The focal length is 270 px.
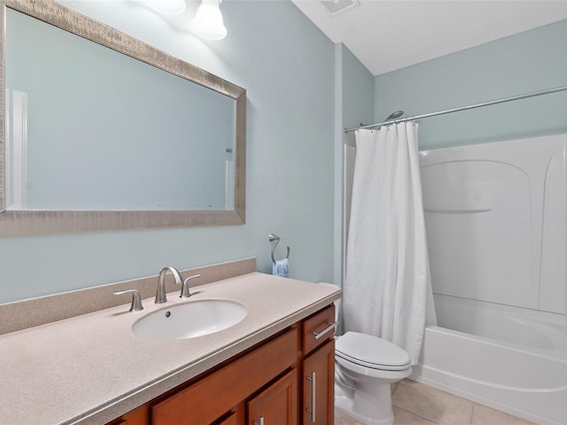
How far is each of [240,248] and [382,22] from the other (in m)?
1.97

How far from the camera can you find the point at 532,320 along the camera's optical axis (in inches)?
79.7

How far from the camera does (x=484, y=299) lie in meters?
2.29

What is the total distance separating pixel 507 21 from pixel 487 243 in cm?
175

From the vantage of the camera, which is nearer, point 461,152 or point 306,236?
point 306,236

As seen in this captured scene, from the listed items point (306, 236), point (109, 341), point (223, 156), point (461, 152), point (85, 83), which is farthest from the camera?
point (461, 152)

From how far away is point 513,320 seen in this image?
2.10 meters

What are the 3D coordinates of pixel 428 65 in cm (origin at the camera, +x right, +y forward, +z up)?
(140, 261, 142)

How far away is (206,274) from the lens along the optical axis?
50.6 inches

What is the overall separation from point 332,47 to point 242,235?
1.81 metres

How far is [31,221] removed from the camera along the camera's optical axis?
0.83m

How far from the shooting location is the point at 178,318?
1.04m

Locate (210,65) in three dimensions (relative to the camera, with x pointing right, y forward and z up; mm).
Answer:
(-355, 1328, 713)

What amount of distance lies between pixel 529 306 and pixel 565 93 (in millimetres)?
1675

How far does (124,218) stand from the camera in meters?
1.03

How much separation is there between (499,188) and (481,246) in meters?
0.52

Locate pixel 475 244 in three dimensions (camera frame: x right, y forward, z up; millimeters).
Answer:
(1677, 2358, -284)

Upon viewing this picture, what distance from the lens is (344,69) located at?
2321 millimetres

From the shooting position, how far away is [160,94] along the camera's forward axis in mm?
1155

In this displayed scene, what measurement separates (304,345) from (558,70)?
2.82 m

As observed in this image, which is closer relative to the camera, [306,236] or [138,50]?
[138,50]

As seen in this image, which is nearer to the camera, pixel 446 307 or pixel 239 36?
pixel 239 36

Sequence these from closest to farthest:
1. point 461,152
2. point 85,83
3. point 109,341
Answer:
point 109,341 → point 85,83 → point 461,152
